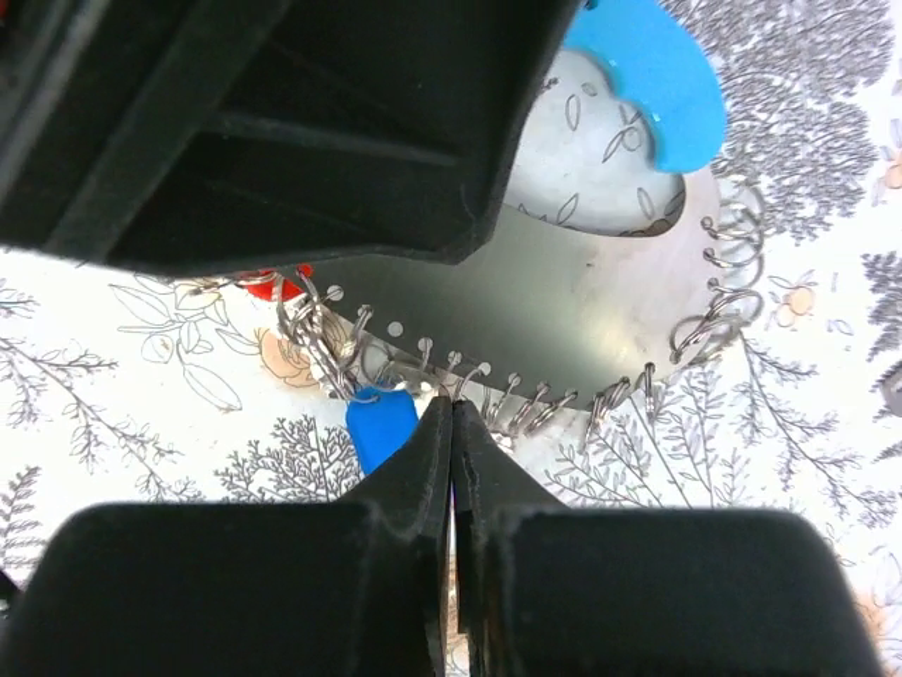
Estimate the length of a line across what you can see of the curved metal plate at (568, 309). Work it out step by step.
Actual span ~ 5.5 cm
Opposite edges: (511, 208), (544, 381)
Span in pixels = sqrt((544 - 511)**2 + (381 - 208)**2) = 176 px
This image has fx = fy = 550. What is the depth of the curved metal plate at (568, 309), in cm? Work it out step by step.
Distance = focal length * actual span / span in pixels = 550 * 5.5 / 176 = 17.2 cm
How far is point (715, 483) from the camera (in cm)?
20.3
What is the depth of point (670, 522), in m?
0.034
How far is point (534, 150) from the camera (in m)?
0.164
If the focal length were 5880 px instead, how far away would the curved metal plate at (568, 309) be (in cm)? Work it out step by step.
Distance = focal length * actual span / span in pixels = 5880 * 5.5 / 176 = 183.8 cm
